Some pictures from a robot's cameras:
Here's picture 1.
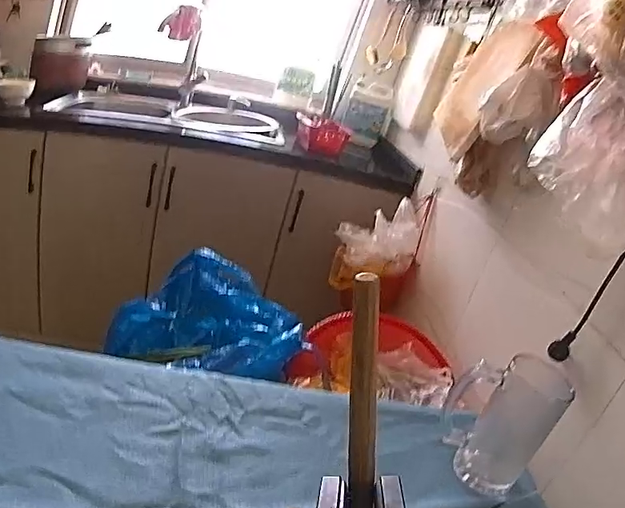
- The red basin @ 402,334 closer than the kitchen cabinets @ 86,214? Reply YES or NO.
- YES
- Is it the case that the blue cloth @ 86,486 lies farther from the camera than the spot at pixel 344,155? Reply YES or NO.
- NO
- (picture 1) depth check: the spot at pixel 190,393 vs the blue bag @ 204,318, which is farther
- The blue bag @ 204,318
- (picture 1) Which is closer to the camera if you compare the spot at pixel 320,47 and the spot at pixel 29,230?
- The spot at pixel 29,230
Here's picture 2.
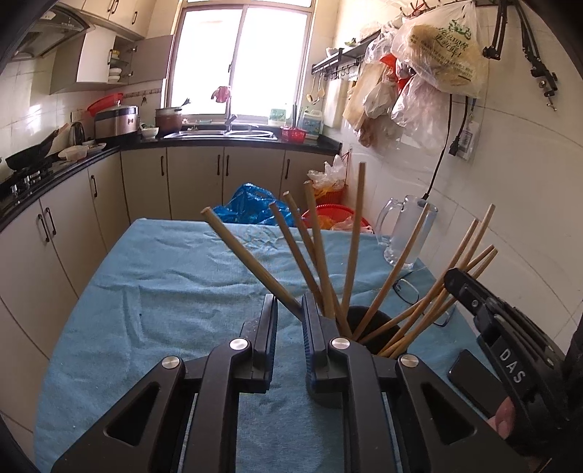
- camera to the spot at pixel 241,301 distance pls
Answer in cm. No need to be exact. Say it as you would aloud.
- Thirty-two centimetres
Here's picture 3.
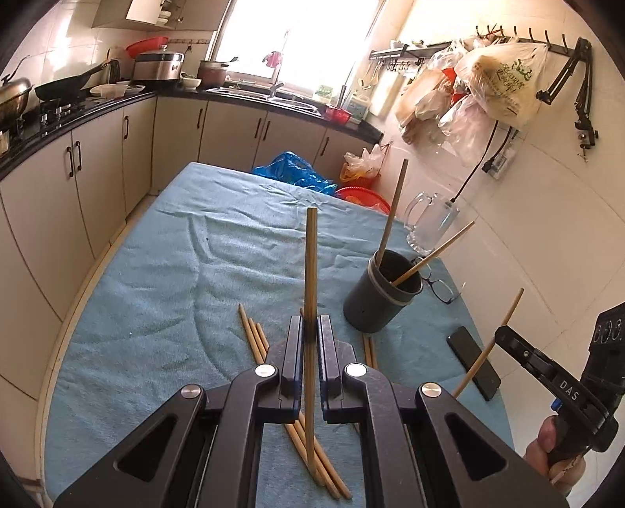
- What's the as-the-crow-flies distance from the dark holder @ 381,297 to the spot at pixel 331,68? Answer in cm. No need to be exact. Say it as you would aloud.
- One hundred ninety-six centimetres
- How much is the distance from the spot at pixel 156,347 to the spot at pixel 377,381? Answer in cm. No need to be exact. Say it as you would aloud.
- Twenty-five centimetres
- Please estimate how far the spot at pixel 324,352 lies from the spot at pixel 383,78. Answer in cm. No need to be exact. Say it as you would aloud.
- One hundred ninety-one centimetres
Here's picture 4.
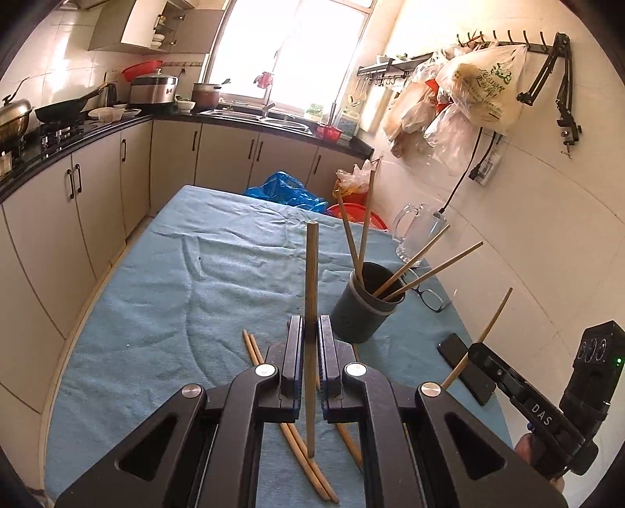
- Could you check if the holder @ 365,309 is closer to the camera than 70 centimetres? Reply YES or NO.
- YES
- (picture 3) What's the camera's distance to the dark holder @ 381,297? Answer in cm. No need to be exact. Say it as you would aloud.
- Twenty-nine centimetres
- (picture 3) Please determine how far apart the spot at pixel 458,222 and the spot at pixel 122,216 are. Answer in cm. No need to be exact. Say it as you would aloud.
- One hundred sixty-seven centimetres
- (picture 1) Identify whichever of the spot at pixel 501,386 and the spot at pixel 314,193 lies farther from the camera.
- The spot at pixel 314,193
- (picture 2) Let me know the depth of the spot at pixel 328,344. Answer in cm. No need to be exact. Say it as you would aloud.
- Eight centimetres
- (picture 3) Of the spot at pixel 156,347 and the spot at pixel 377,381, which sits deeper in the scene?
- The spot at pixel 156,347
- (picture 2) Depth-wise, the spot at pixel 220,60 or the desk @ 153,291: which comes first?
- The desk @ 153,291
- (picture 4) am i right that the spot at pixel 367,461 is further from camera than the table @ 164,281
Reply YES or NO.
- NO
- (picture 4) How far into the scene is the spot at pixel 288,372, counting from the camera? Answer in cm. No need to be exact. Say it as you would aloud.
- Eight centimetres
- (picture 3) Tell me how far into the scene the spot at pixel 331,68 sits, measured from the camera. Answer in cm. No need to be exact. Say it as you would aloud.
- One hundred fifty-one centimetres
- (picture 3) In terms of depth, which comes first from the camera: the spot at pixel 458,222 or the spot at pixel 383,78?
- The spot at pixel 458,222
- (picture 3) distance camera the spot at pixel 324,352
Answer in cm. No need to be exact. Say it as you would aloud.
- Nine centimetres
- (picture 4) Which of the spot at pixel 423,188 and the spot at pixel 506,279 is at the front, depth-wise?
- The spot at pixel 506,279
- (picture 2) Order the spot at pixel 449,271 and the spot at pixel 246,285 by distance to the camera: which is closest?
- The spot at pixel 449,271
